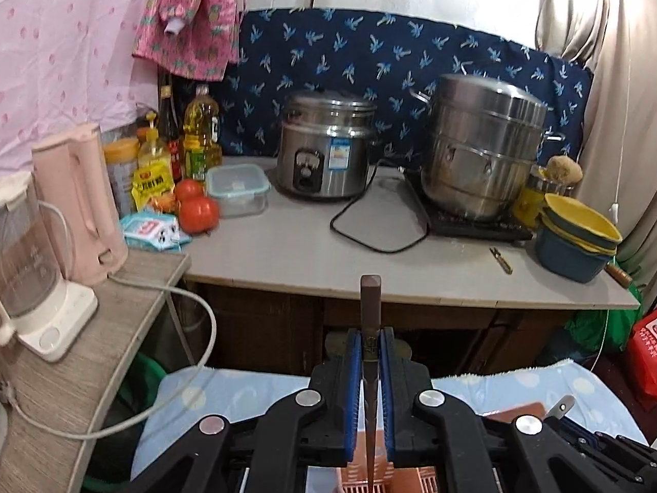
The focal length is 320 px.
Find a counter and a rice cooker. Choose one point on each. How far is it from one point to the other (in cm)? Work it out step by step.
Counter: at (319, 256), depth ≈ 58.8 cm
Rice cooker: at (326, 153), depth ≈ 68.7 cm
Gap in the image plane ≈ 23.2 cm
Depth gap = 68.7 - 58.8 = 9.9 cm
Total distance = √(gap in the image plane² + depth gap²) = √(23.2² + 9.9²) = 25.2 cm
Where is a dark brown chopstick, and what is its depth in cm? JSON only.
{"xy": [370, 333], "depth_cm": 11.0}
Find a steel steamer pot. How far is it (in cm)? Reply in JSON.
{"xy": [482, 143], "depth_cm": 60.5}
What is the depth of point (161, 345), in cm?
53.8
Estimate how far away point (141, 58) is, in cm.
53.6
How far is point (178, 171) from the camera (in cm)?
74.0
